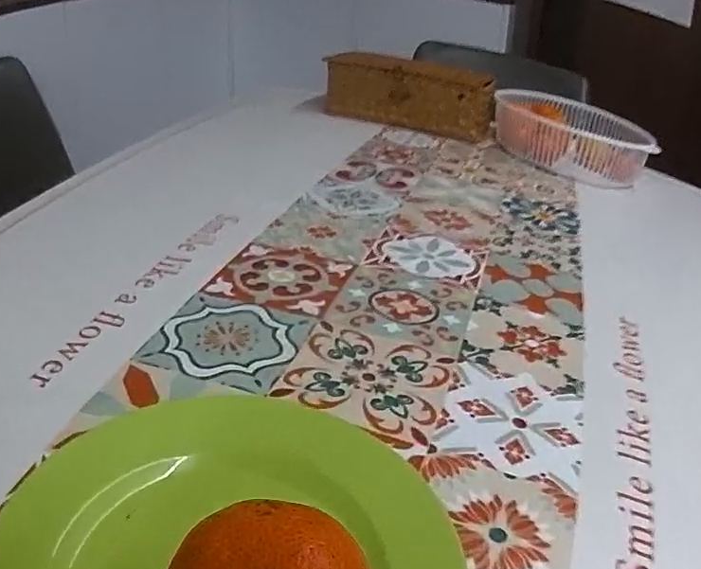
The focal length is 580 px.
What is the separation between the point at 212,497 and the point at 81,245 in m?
0.332

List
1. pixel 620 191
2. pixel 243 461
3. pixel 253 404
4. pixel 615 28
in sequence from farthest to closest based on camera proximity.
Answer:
1. pixel 615 28
2. pixel 620 191
3. pixel 253 404
4. pixel 243 461

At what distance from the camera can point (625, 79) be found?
6.365 feet

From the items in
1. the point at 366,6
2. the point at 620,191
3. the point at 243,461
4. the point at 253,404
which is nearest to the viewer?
the point at 243,461

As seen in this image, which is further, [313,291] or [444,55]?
[444,55]

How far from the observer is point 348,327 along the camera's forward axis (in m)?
0.412

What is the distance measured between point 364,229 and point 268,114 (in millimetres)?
462

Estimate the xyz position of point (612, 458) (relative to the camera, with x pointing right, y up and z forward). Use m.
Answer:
(0.165, -0.097, 0.325)

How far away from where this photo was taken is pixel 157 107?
1544mm

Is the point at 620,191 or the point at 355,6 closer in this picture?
the point at 620,191

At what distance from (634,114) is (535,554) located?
2152mm

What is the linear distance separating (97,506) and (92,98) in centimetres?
127.9

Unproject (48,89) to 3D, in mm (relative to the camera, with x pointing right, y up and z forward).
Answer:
(-636, 477, 1138)

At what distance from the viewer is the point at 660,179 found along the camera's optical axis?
90.6 cm

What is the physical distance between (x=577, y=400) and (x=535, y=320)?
0.092 meters

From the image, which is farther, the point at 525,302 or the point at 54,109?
the point at 54,109

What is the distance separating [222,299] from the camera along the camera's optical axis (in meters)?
0.430

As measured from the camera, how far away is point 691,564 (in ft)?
0.851

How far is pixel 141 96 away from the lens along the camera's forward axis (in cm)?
146.0

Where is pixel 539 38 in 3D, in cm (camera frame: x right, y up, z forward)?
(70.8, 94.6, 196.8)

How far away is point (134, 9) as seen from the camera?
4.446 feet

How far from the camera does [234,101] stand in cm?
100.3

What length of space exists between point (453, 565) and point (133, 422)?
17.7 cm
